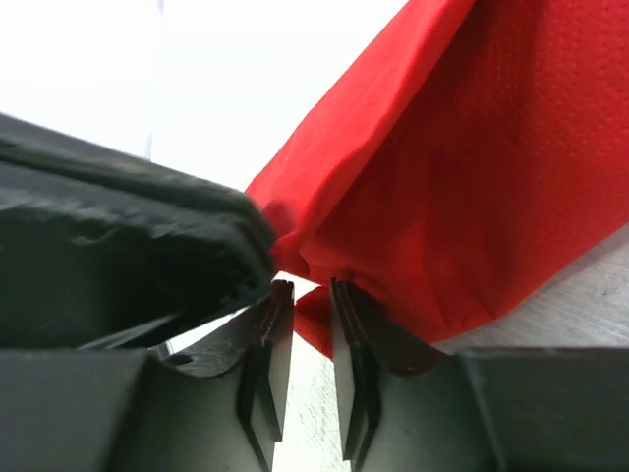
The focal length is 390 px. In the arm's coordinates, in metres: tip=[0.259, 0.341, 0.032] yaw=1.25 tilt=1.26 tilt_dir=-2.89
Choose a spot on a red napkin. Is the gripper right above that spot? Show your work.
Red napkin: pixel (457, 169)
Spot straight below the gripper: (318, 283)
Error right in the image: about 0.059 m
Error up in the image: about 0.034 m
Image right, in the arm's axes = (cos(yaw), sin(yaw)) = (cos(1.25), sin(1.25)) = (0.315, 0.949)
Image up, in the arm's axes = (-sin(yaw), cos(yaw)) = (-0.949, 0.315)
Move = error right * image right + error up * image up = 0.059 * (0.315, 0.949) + 0.034 * (-0.949, 0.315) = (-0.014, 0.067) m
Target = tip + move = (0.259, 0.341) + (-0.014, 0.067) = (0.245, 0.408) m
Distance to move = sqrt((-0.014)^2 + 0.067^2) = 0.068 m
Lined up (within 0.02 m)? 0.068 >= 0.02, so no
